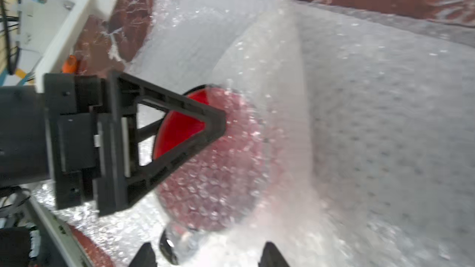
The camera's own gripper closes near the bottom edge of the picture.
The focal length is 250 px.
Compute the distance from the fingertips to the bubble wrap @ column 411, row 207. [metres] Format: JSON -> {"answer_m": 0.158}
